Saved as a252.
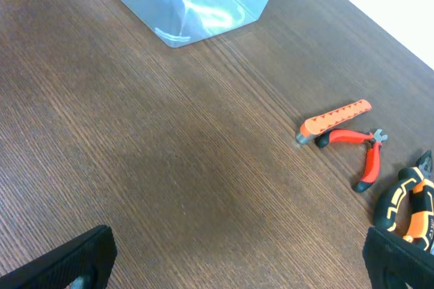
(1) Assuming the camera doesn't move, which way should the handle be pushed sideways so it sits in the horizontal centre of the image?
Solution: left
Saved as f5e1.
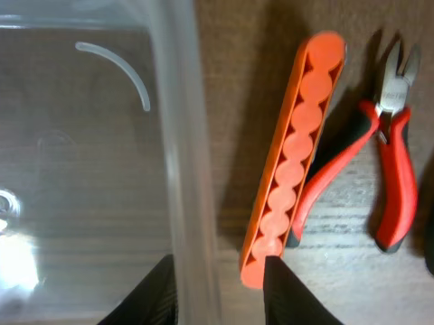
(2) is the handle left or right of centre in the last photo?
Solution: right
